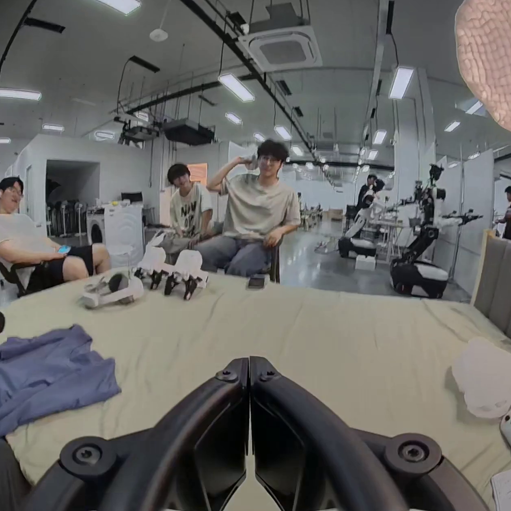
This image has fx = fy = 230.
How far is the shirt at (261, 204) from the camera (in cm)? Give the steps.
True span ≈ 51.9 cm
Opposite edges: (226, 208), (298, 201)
Span in pixels = √((298 - 226)² + (208 - 201)²) = 72 px
Depth = focal length · true span / span in pixels = 230 · 51.9 / 72 = 165.8 cm
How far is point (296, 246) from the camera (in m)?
4.901
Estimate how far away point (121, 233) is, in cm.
247.6
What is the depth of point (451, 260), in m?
2.632
